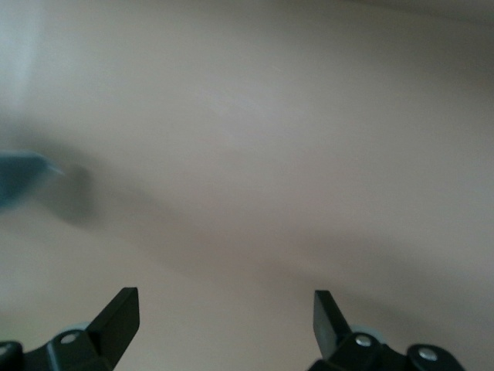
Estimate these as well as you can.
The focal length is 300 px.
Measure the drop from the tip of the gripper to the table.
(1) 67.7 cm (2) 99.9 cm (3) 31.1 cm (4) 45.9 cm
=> 3
